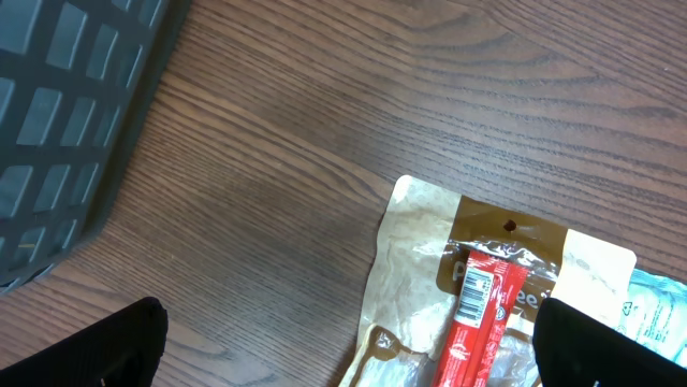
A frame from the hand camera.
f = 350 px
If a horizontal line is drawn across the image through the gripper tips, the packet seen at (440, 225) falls above it.
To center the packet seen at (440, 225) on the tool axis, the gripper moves 6.6 centimetres right and 5.1 centimetres down.
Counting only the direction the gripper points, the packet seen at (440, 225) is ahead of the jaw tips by 13.3 centimetres.
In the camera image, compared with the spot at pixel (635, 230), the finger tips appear lower.
